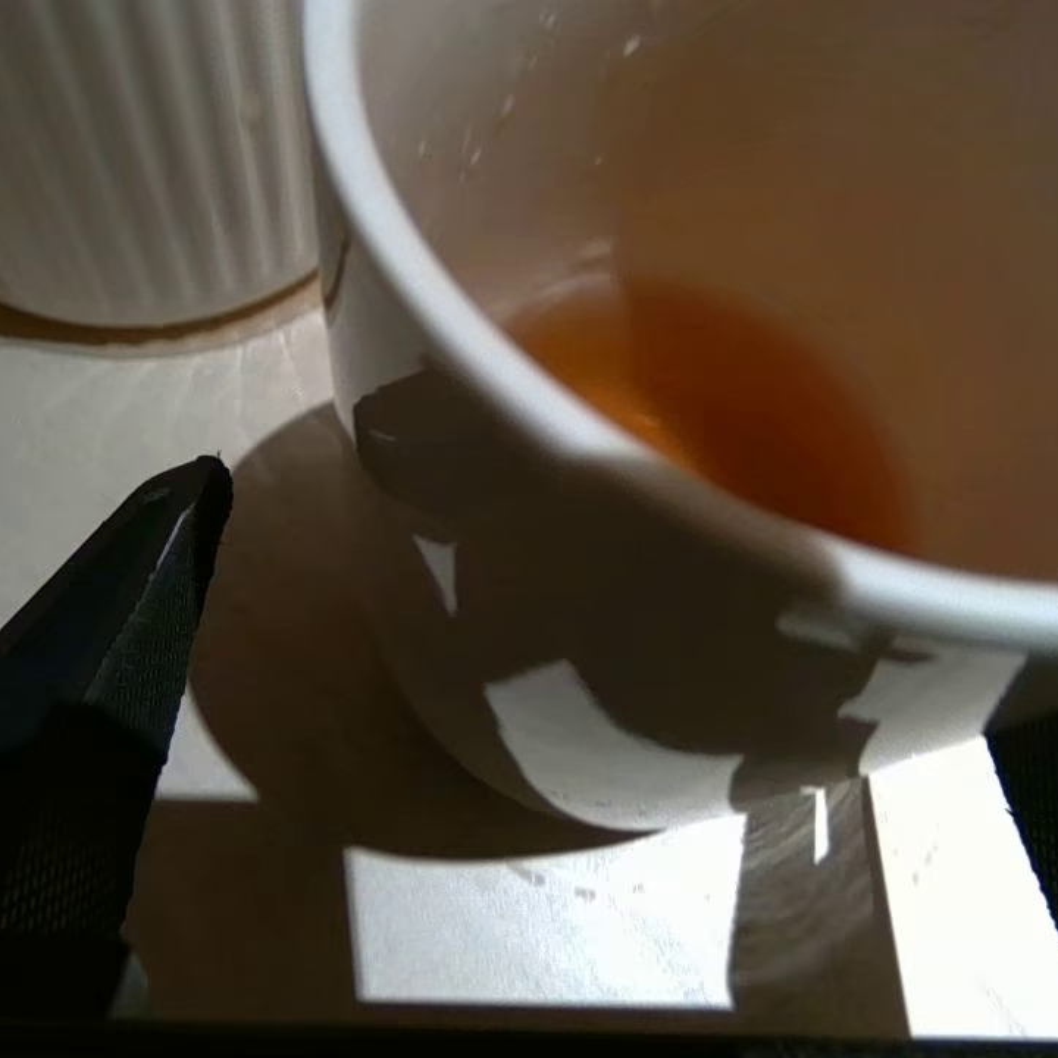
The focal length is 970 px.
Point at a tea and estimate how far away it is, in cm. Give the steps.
Position in the image: (698, 376)
Opposite edges: (540, 297), (901, 483)
Span in pixels = sqrt((901 - 540)**2 + (483 - 297)**2) = 406 px
True span ~ 5.6 cm
Depth = focal length * true span / span in pixels = 970 * 5.6 / 406 = 13.4 cm
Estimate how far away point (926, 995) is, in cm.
13.7
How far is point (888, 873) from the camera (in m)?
0.143
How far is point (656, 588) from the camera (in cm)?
6.2
